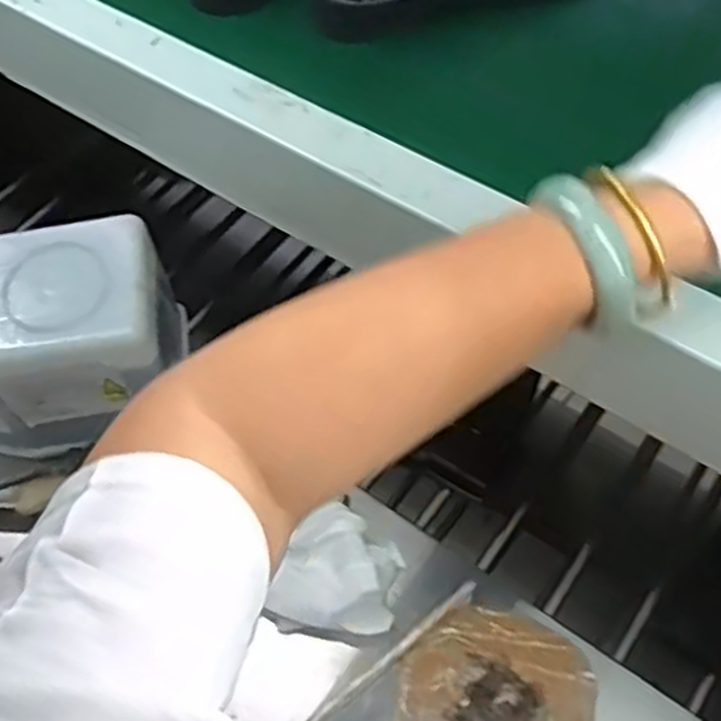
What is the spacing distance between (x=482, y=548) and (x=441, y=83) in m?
0.404

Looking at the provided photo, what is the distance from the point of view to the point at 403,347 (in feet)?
1.108

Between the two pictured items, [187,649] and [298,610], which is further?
[298,610]

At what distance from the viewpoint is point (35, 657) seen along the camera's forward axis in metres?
0.223

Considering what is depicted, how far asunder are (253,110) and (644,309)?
27.9 cm

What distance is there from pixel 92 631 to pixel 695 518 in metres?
0.619

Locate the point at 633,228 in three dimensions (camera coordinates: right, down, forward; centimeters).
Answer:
(11.1, -5.4, 36.0)

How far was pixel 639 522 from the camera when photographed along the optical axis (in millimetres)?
758

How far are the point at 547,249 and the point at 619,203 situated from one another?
0.040 m

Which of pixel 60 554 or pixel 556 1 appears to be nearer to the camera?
pixel 60 554

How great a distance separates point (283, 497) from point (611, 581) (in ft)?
1.665

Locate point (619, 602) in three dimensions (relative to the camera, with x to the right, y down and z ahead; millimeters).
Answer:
(219, 206, 745)

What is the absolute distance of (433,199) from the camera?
50.4 centimetres

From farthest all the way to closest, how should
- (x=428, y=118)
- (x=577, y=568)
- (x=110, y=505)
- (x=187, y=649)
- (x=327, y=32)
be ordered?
(x=577, y=568)
(x=428, y=118)
(x=327, y=32)
(x=110, y=505)
(x=187, y=649)

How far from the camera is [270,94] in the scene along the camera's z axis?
533 mm

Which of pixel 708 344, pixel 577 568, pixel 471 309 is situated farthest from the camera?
pixel 577 568

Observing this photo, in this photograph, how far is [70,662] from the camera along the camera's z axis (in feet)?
0.741

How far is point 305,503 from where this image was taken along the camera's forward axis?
1.143 ft

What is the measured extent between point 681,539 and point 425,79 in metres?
0.434

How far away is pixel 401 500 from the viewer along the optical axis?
0.790 m

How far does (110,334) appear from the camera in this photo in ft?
2.232

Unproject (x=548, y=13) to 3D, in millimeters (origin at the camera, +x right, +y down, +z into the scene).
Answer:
(129, -239, 605)
